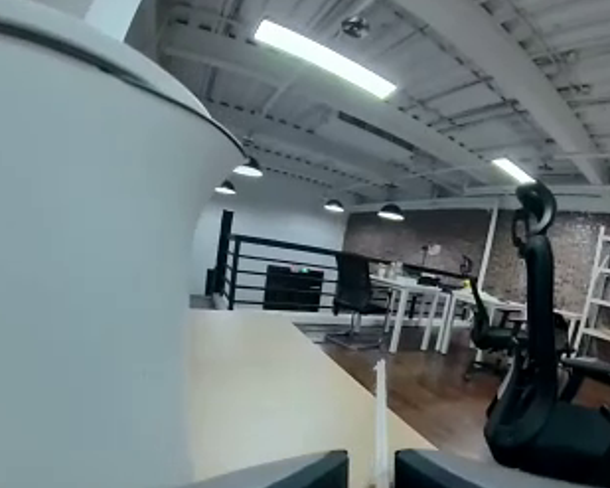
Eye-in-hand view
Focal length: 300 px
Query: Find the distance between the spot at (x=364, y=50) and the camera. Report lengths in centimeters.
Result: That's 259.8 centimeters.
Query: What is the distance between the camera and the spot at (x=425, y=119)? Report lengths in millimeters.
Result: The spot at (x=425, y=119) sits about 3412 millimeters away.
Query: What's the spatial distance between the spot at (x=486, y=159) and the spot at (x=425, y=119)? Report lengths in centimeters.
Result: Approximately 115.0 centimeters.
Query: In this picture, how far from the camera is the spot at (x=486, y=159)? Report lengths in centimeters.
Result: Estimated at 371.8 centimeters.
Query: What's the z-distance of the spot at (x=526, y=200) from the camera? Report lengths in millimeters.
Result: The depth is 763 millimeters.
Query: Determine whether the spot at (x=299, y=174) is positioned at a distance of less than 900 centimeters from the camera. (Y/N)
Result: Y
